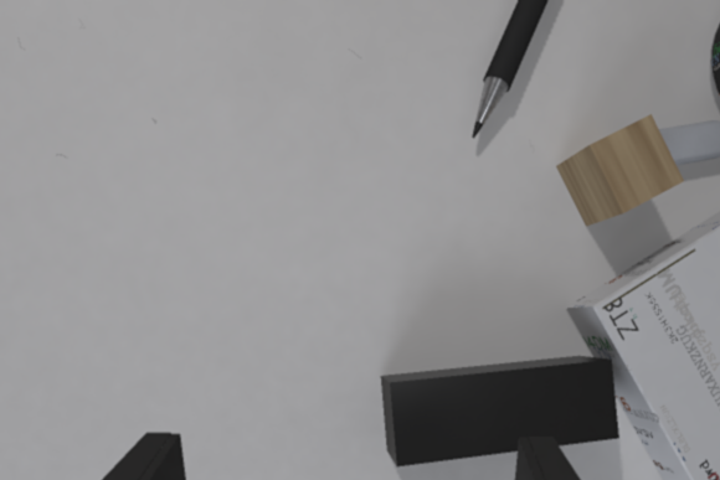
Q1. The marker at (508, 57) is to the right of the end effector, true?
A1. yes

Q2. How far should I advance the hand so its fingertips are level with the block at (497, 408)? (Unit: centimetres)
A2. around 6.5 cm

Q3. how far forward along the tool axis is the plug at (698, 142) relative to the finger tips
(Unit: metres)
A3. around 0.136 m

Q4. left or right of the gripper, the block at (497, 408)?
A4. right

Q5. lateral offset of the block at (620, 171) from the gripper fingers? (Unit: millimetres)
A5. 98 mm to the right

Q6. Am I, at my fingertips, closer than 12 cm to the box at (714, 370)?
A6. no

